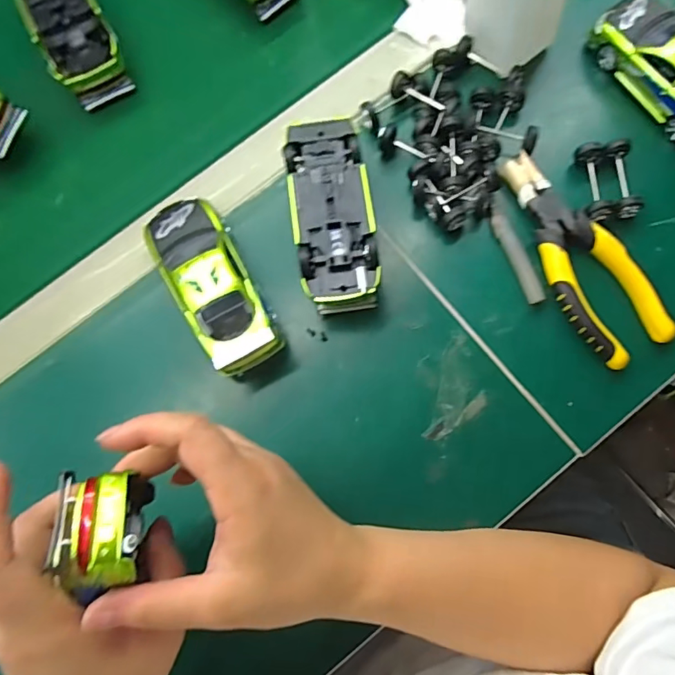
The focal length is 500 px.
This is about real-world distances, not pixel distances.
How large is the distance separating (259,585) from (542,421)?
21.5cm

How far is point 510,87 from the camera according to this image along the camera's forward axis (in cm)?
38.1

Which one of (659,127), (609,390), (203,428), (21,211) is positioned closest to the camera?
(203,428)

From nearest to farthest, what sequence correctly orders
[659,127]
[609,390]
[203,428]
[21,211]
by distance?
[203,428], [609,390], [659,127], [21,211]

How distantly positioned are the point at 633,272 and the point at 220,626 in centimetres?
32.8

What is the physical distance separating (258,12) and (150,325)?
26.2cm

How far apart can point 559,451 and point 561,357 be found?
0.066 meters

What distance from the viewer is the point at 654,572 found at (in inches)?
10.79

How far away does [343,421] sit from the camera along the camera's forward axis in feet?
1.131

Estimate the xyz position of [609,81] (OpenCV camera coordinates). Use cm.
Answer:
(21.2, -19.6, 38.9)

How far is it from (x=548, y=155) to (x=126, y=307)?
1.112 ft

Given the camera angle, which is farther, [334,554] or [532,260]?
[532,260]

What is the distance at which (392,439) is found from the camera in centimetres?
33.4

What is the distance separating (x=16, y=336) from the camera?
39.4 centimetres

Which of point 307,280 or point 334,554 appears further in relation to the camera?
point 307,280

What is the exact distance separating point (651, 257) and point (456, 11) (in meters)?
0.238

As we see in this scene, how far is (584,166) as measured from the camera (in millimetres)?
364

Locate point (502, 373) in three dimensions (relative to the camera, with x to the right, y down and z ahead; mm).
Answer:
(117, 26, 339)

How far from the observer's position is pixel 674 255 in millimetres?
342

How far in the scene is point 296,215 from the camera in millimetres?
351

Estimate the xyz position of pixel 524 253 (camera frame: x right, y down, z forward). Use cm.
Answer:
(13.5, -5.9, 35.3)

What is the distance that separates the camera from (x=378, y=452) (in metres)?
0.331

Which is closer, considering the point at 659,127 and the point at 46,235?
the point at 659,127
